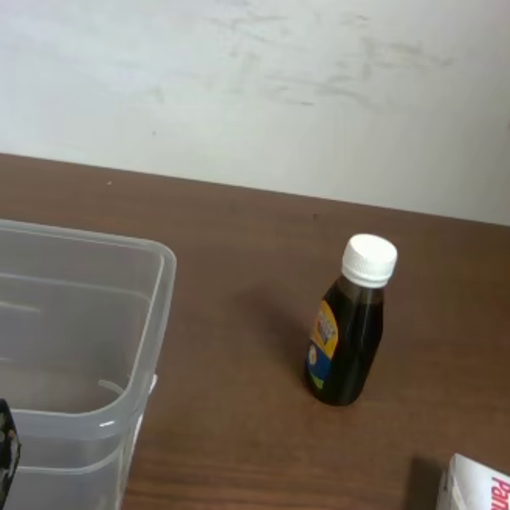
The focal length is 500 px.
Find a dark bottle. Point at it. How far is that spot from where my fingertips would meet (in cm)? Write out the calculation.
Where the fingertips would meet: at (258, 427), depth ≈ 9.5 cm
Dark bottle: at (352, 320), depth ≈ 30.7 cm
Forward = object depth - fingertip depth = 30.7 - 9.5 = 21.2 cm
Right of the fingertips ≈ 5.7 cm
Down from the fingertips ≈ 1.2 cm
Straight-line distance = √(forward² + right² + down²) = √(21.2² + 5.7² + 1.2²) = 22.0 cm
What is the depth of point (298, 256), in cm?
51.1
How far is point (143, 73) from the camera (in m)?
0.571
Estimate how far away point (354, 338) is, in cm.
31.1
